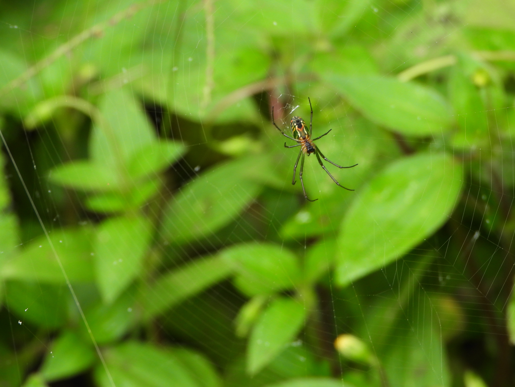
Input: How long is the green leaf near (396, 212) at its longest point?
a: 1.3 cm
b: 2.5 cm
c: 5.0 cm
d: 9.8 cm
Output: c
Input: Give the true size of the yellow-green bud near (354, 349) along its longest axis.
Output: 1.4 cm
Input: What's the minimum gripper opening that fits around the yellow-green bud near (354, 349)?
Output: 0.7 cm
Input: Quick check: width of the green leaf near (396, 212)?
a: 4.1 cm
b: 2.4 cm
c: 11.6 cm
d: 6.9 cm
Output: b
